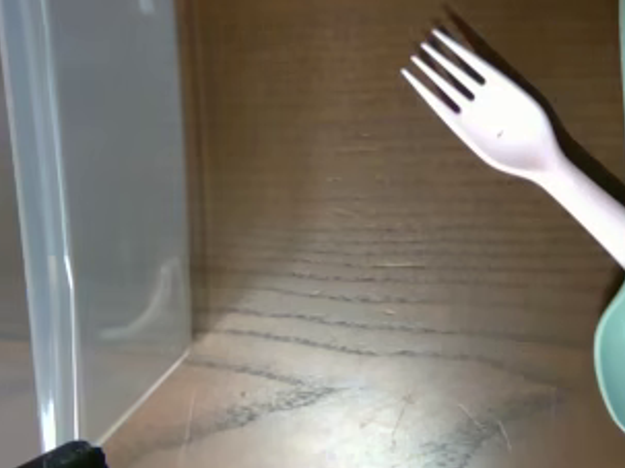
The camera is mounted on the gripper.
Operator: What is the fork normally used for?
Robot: Picking up and eating food
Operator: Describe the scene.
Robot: A pale pink fork lies on a brown wood-grain surface, with part of a mint green object at the right edge. A clear, plastic-looking container stands on the left. Light shines on the lower part of the surface, and a small black tip shows at the bottom left.
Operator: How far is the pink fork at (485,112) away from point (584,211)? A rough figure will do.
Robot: 5 centimetres.
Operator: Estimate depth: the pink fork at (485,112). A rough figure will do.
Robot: 22 centimetres.
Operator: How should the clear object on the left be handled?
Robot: Grip its rim gently, avoiding scratches
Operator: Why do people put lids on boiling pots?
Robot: To trap heat and boil faster
